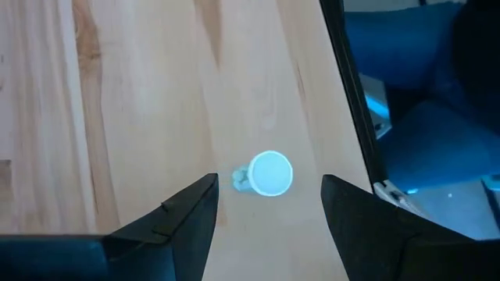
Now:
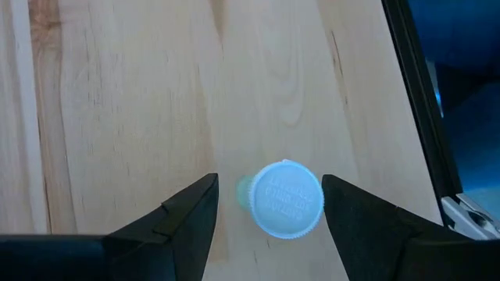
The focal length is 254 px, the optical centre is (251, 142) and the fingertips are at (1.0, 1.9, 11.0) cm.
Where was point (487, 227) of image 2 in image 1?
[401, 201]
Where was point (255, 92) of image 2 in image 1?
[242, 106]
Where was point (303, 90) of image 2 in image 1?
[276, 106]
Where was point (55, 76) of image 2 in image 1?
[96, 94]
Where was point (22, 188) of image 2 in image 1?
[75, 179]
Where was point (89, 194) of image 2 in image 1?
[125, 181]
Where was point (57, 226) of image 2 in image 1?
[102, 206]
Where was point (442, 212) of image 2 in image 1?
[374, 193]
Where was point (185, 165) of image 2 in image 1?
[194, 159]
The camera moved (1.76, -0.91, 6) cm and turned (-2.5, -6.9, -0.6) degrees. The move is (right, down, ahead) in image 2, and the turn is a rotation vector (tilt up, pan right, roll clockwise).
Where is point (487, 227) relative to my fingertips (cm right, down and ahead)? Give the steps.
Same point in image 1: (401, 201)
Lens distortion: small
Without the rotation = (401, 201) rotated by (2.5, 6.9, 0.6) degrees = (443, 196)
Parallax in x = 443 - 487 = -44 px
Pixels from centre = 443 - 251 = 192 px
Depth = (focal length * move right - pixels from centre * move ahead) / parallax = (254 * 1.76 - 192 * 6) / (-44) = (447.04 - 1152) / (-44) = -704.96 / (-44) = 16.0 cm
Right of the camera: about 15.1 cm
Down from the camera: about 5.4 cm
From the fingertips = (right, down, depth) - fingertips = (15.1, 5.4, 16.0) - (1.0, 1.9, 11.0) = (14.1, 3.5, 5.0) cm
Would closing now pinch that exact spot? no
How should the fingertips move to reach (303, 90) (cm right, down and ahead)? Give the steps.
Same point in image 1: (276, 106)
Lens distortion: small
Without the rotation = (276, 106) rotated by (2.5, 6.9, 0.6) degrees = (308, 94)
Parallax in x = 308 - 303 = 5 px, too small to triangulate
Depth: about 16.7 cm
Right of the camera = (x - centre x) * depth / focal length = (303 - 251) * 16.7 / 254 = 3.4 cm
Down from the camera = (y - centre y) * depth / focal length = (90 - 142) * 16.7 / 254 = -3.4 cm
From the fingertips = (right, down, depth) - fingertips = (3.4, -3.4, 16.7) - (1.0, 1.9, 11.0) = (2.4, -5.3, 5.7) cm
Would closing now pinch that exact spot? no
